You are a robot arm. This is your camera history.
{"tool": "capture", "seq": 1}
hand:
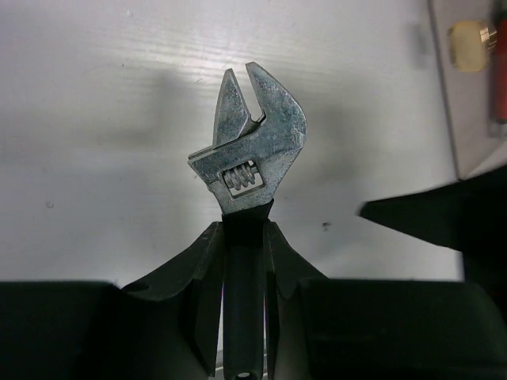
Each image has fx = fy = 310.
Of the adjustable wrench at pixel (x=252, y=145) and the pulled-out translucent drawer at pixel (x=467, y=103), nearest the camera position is the adjustable wrench.
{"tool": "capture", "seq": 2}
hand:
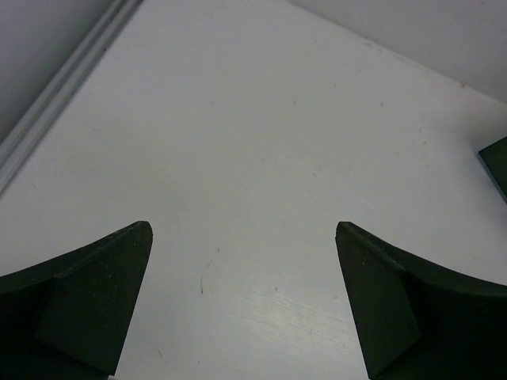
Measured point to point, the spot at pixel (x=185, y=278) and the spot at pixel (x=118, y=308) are 27.8 cm apart.
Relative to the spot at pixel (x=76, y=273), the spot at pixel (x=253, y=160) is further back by 38.6 cm.
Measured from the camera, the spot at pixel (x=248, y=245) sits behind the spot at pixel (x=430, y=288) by 35.1 cm.
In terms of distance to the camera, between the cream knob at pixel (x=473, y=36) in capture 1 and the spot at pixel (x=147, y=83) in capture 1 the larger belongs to the cream knob at pixel (x=473, y=36) in capture 1.
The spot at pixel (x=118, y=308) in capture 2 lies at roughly 11.5 cm from the camera.
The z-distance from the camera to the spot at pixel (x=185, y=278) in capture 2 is 38.4 cm.
